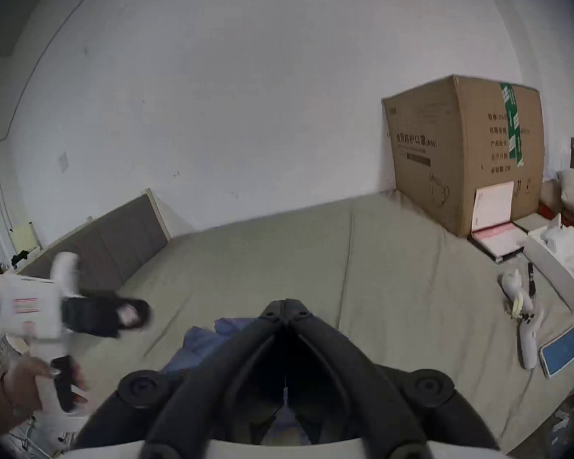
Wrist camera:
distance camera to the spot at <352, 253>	0.638 m.
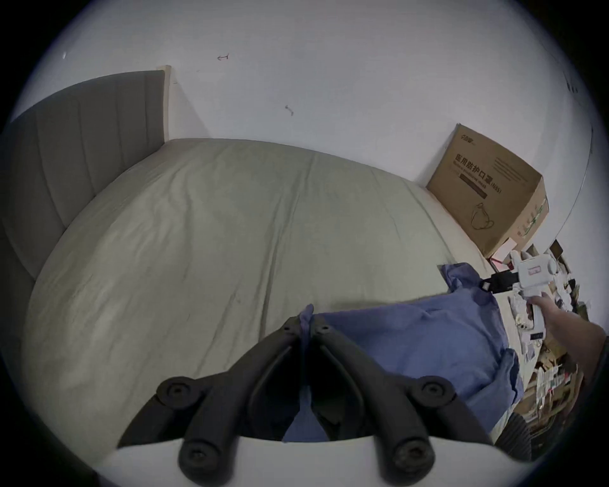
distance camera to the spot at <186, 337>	0.163 m.
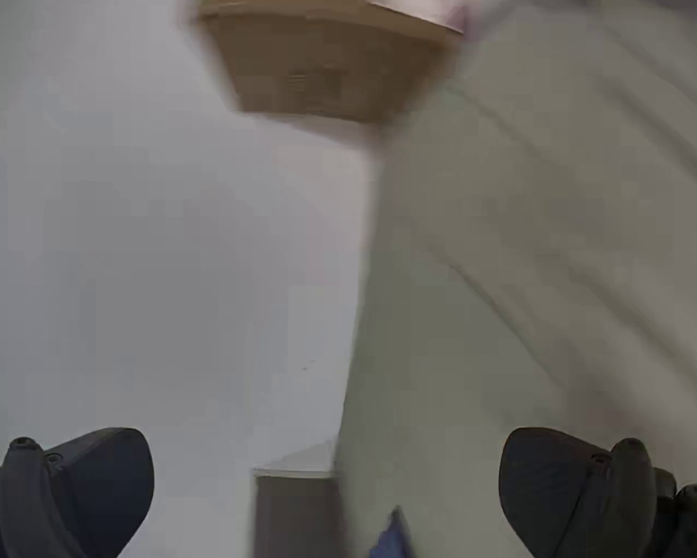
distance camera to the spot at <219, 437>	1.224 m.
